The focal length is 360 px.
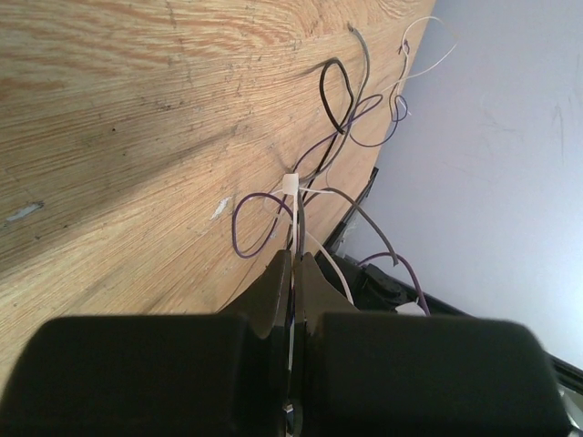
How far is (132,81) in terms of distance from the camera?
106mm

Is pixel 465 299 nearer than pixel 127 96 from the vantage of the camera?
No

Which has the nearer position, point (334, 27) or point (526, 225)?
point (334, 27)

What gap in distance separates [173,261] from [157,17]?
0.108 meters

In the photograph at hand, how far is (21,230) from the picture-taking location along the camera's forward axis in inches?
3.72

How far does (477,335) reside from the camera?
0.033 m

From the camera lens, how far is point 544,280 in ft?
2.426

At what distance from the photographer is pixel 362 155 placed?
534 millimetres

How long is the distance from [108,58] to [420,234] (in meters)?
0.806

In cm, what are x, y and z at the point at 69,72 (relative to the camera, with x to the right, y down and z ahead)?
(-5.6, -3.7, 8.8)

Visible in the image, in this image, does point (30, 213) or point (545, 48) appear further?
point (545, 48)

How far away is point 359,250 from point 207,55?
82.0 centimetres

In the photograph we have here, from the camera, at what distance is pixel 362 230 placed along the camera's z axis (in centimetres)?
87.9

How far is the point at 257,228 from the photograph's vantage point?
0.263m

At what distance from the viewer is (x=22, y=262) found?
9.9 cm

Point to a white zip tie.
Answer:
[291, 184]

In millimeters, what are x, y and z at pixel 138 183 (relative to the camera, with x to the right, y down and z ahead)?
(-55, -13, 128)

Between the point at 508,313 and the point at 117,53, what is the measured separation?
37.32 inches
